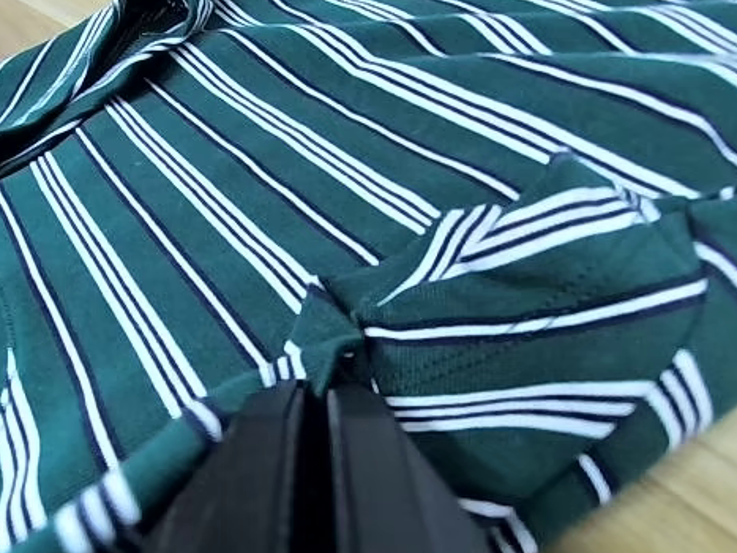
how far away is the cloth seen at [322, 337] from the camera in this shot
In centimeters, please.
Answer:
10.3 cm.
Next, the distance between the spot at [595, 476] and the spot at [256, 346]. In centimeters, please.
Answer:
7.4 cm.
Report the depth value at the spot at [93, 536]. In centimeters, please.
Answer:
7.4 cm.
